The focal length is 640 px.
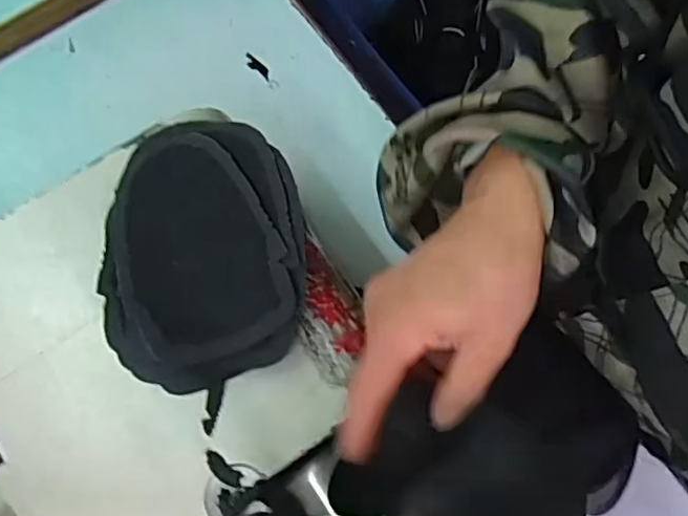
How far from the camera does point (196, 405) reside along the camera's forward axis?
369 millimetres

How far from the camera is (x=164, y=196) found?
37.5 cm

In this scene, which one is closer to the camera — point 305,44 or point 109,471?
point 109,471

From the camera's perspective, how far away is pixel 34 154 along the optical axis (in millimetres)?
564

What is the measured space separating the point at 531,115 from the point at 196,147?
0.629 feet

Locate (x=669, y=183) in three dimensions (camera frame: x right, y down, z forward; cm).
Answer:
(17.3, -4.0, 34.2)

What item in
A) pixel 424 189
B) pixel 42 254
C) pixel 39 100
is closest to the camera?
pixel 424 189

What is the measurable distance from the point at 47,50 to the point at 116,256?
316 mm

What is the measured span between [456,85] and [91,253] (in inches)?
44.00

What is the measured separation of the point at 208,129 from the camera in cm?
38.6

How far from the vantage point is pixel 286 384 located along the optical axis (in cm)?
37.3

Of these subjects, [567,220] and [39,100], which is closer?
[567,220]

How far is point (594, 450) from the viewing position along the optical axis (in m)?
0.453

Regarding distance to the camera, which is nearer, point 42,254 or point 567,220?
point 567,220

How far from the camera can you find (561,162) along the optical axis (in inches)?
11.30

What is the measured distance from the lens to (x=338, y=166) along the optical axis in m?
0.557

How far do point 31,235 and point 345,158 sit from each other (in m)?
0.262

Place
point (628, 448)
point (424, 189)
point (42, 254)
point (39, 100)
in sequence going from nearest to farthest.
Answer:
point (424, 189) → point (42, 254) → point (628, 448) → point (39, 100)

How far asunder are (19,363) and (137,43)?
32.7cm

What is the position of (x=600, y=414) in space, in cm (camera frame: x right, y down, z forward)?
(18.8, 11.5, 47.2)

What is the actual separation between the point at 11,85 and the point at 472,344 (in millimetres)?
488

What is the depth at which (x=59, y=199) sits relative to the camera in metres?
0.400

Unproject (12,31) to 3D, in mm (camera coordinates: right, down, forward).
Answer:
(-302, -205, 585)
